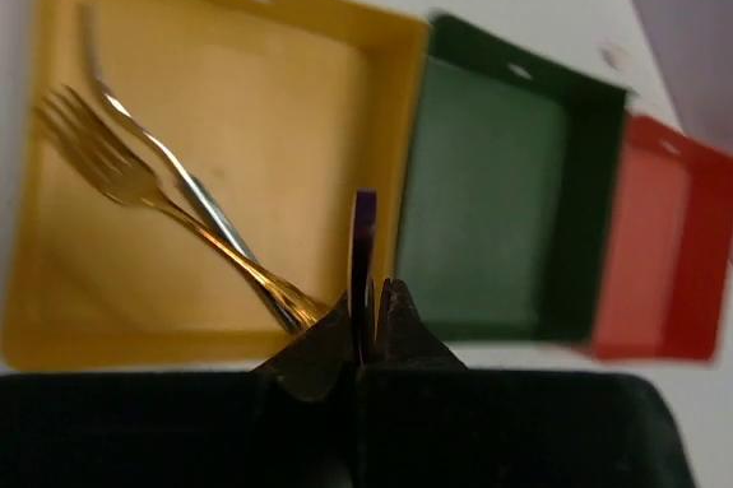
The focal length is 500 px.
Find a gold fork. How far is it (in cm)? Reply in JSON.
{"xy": [100, 157], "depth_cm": 26.3}
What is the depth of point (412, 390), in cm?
3.4
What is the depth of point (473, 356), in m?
0.403
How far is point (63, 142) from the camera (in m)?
0.254
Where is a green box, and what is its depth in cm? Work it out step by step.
Position in the image: (508, 195)
Edges: (487, 339), (529, 52)
Size in pixels = sqrt((529 - 487)^2 + (339 - 52)^2) = 290 px
Physical size ≈ 21.3 cm
Depth = focal length * physical size / size in pixels = 500 * 21.3 / 290 = 36.7 cm
